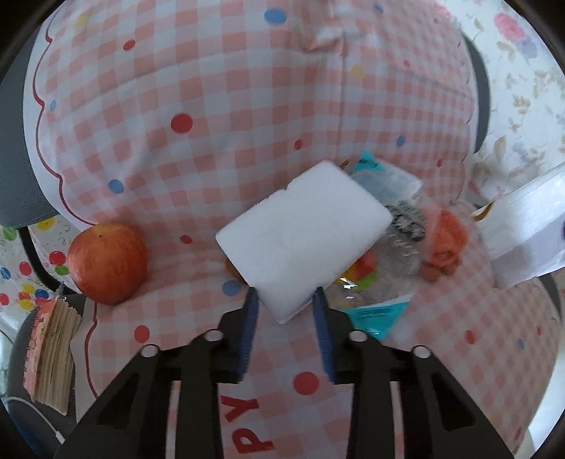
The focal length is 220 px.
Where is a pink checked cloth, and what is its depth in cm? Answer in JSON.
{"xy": [167, 115], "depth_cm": 11.4}
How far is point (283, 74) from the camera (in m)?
0.119
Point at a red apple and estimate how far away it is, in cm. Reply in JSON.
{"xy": [106, 258], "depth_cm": 13.0}
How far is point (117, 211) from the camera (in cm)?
15.1
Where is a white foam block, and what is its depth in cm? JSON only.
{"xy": [293, 243], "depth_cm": 12.9}
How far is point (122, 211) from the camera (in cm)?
15.4
